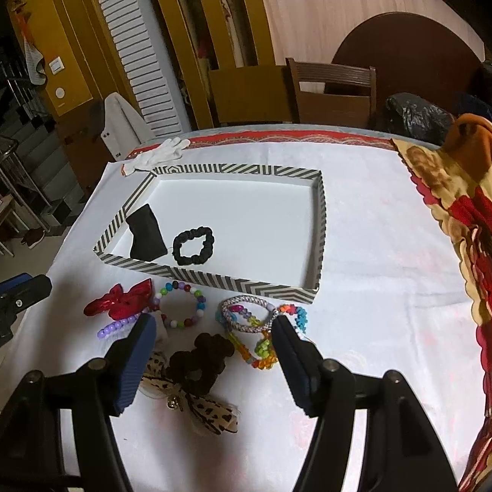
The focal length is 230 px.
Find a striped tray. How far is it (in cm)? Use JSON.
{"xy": [298, 294], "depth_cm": 23.7}
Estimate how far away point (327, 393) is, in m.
0.062
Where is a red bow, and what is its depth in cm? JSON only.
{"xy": [122, 304], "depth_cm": 25.1}
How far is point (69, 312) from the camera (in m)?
0.317
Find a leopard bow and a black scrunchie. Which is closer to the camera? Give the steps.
Leopard bow: at (218, 417), depth ≈ 16.8 cm
Black scrunchie: at (184, 236), depth ≈ 33.6 cm
Depths: 16.8 < 33.6
Closer: leopard bow
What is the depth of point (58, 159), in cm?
208.4
